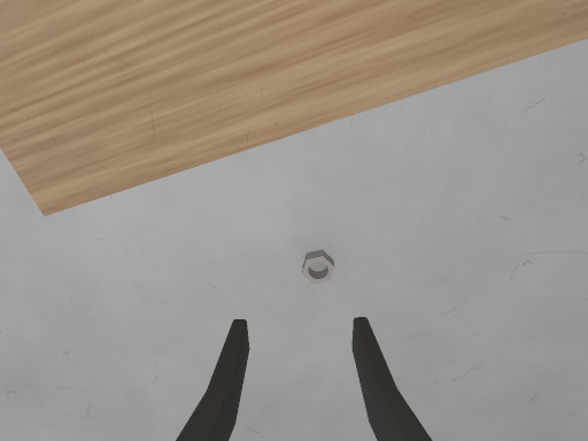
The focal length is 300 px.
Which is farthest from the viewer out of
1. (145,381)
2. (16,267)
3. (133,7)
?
(145,381)

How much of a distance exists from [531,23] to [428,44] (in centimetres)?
3.4

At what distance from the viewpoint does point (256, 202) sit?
132 millimetres

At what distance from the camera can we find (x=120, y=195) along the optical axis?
0.14 m

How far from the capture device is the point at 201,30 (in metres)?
0.11

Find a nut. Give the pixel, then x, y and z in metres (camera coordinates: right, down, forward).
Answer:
(318, 275), at (0.011, 0.025, 0.140)

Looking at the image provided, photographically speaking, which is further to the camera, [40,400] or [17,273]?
[40,400]

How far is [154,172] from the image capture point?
130mm

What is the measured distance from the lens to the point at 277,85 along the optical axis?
0.377ft

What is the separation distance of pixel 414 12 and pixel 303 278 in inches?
4.45

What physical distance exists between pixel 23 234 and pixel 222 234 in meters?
0.10

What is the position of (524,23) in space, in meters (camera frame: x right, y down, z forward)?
(0.078, -0.067, 0.104)

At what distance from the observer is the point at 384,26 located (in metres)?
0.11

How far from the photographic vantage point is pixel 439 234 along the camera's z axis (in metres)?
0.13

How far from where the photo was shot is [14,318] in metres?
0.16

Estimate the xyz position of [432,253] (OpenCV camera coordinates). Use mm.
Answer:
(62, 15, 136)

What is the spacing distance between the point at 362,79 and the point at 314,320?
111 mm

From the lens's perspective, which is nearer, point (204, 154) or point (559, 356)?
point (204, 154)
